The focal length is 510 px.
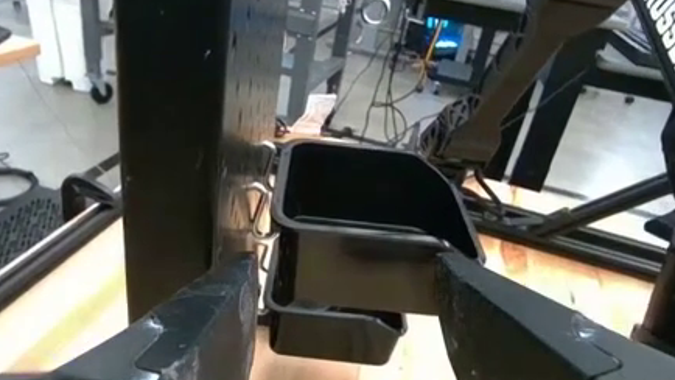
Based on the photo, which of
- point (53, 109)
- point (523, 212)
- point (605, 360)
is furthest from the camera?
point (53, 109)

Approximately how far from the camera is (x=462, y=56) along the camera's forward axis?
396.5 cm

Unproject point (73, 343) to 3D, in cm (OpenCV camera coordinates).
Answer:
(-23.7, 13.7, 43.5)

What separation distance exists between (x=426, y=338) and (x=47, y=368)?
358mm

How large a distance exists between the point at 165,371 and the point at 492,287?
0.055 m

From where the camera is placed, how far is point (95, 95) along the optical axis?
289.8cm

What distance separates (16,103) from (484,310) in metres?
3.181

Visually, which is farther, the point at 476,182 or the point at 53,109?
the point at 53,109

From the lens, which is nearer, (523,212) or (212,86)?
(212,86)

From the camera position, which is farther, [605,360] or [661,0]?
[661,0]

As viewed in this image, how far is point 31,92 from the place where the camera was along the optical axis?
2824 mm

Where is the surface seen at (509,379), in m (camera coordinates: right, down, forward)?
(0.026, 0.028, 0.077)

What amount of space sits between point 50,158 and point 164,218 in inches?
96.84

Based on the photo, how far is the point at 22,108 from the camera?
2.617 metres

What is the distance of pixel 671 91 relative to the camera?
0.308m

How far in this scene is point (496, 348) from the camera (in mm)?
80

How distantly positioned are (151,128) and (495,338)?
0.083 m

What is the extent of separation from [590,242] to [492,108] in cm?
29.1

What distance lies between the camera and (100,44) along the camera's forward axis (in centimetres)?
282.7

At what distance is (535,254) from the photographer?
2.329 feet

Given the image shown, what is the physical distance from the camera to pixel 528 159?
1.287 meters

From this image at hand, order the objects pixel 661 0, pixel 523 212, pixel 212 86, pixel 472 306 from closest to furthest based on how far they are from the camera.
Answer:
pixel 472 306 < pixel 212 86 < pixel 661 0 < pixel 523 212

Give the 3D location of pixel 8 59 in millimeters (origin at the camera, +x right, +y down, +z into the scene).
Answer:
(-682, -270, 994)
